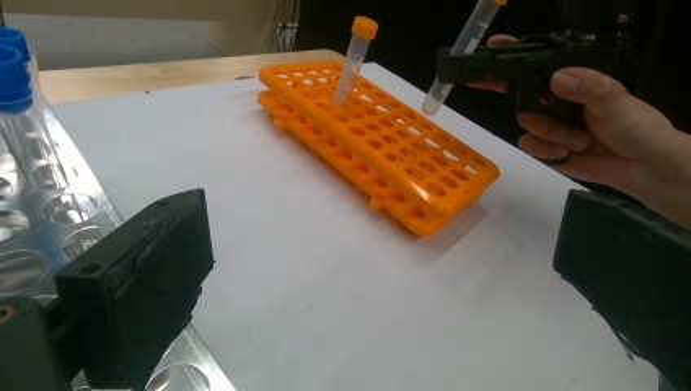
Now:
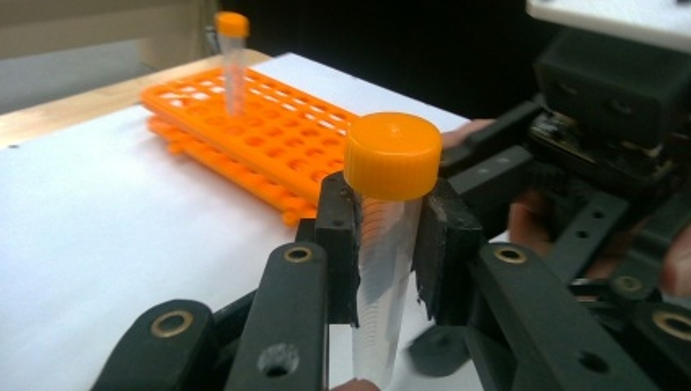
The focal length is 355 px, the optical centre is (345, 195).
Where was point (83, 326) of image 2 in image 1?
hidden
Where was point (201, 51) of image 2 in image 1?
[269, 44]
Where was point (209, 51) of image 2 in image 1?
[275, 45]
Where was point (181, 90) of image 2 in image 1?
[294, 74]
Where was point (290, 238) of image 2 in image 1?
[372, 221]
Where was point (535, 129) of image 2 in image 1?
moved
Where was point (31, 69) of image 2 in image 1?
[114, 30]
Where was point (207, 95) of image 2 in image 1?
[314, 83]
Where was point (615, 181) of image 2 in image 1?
out of view
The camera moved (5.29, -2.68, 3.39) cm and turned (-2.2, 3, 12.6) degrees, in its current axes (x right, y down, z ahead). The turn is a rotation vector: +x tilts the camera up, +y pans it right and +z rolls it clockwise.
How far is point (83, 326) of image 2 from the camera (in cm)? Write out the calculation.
Match in image 1: hidden, so can't triangulate
Depth by eye: about 20.2 cm
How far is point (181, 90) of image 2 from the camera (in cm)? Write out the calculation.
Match in image 1: (294, 74)
Lens distortion: small
Corrected for the turn = (294, 74) rotated by (2.2, -3, -12.6) degrees = (247, 74)
Shift in x = 247 - 181 = 66 px
Pixels from centre = 247 - 345 = -98 px
Depth = (focal length * move right - pixels from centre * move ahead) / shift = (355 * 5.29 - (-98) * 3.39) / 66 = (1877.95 - (-332.22)) / 66 = 2210.17 / 66 = 33.5 cm
